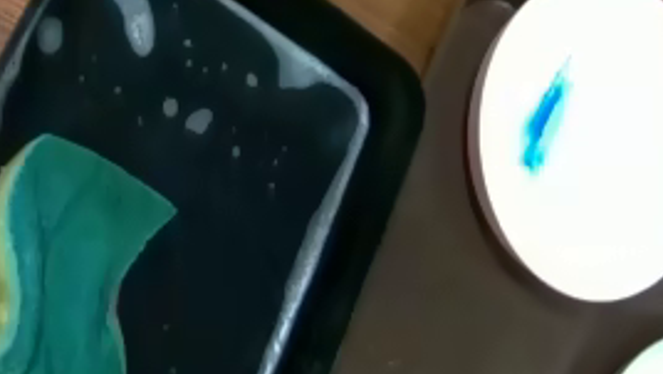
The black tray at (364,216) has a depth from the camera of 16.0 inches.
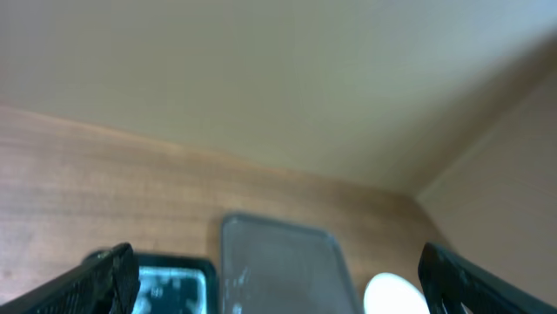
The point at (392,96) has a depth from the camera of 29.4 inches.
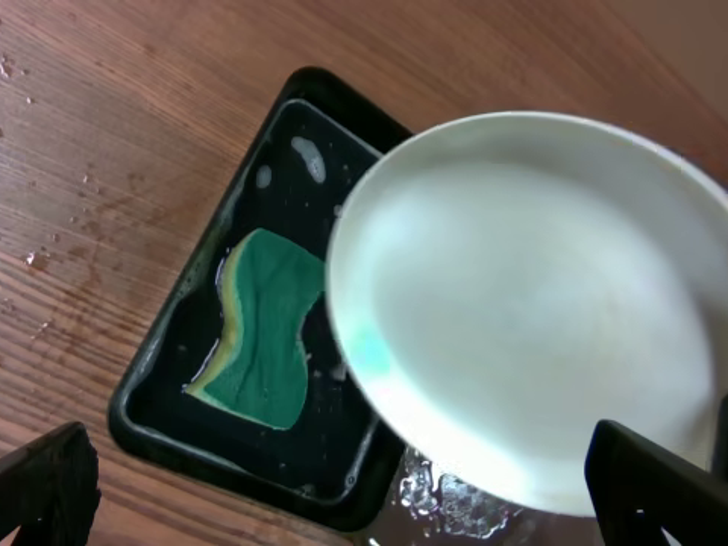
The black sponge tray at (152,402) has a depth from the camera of 11.7 inches.
